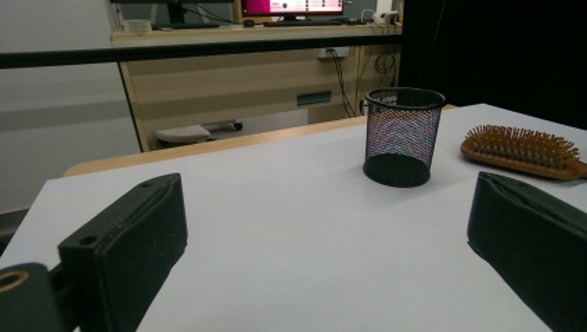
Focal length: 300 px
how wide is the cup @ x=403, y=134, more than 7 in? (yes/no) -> no
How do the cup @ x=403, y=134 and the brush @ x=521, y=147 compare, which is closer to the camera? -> The cup, it seems.
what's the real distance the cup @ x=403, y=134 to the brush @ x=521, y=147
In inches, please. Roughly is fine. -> Looks like 7 in.
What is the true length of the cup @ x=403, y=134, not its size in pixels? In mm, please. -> 126 mm or so.
